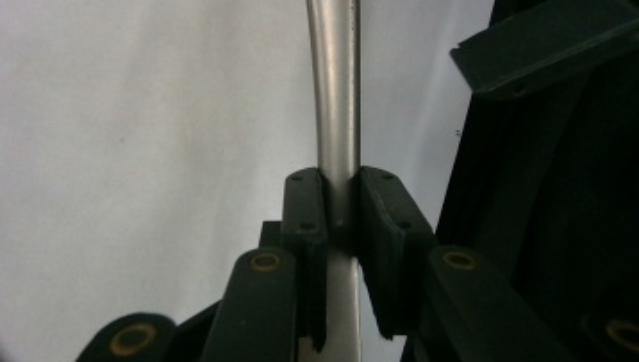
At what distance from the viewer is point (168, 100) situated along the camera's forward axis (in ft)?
0.516

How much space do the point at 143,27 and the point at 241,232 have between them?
95 millimetres

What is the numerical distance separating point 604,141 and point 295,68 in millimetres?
165

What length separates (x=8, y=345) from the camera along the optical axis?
0.466 feet

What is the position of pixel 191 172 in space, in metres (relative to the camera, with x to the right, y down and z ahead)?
(-0.053, -0.004, 0.159)

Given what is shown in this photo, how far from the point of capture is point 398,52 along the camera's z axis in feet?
0.589

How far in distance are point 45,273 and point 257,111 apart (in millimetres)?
105

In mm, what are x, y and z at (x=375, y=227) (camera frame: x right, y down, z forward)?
(12, 10, 81)

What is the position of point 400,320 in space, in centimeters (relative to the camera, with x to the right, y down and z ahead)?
(1.5, 2.6, 7.4)

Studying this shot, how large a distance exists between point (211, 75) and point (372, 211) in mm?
110

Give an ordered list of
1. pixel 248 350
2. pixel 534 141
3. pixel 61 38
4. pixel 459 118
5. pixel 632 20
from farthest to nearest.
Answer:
pixel 534 141 → pixel 459 118 → pixel 61 38 → pixel 632 20 → pixel 248 350

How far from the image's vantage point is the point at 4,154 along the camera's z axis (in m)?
0.144

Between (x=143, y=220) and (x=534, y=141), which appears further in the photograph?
(x=534, y=141)

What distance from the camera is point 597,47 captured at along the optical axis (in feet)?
0.328

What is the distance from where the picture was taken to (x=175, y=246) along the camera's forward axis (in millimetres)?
156

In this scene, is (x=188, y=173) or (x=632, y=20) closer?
(x=632, y=20)

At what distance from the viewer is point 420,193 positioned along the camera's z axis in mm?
179

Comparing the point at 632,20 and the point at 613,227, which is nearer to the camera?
the point at 632,20

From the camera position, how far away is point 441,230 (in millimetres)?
185

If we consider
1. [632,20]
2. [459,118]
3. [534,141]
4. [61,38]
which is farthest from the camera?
[534,141]

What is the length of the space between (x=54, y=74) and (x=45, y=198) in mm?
50

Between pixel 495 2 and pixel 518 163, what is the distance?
0.269 feet

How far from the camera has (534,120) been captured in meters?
0.207
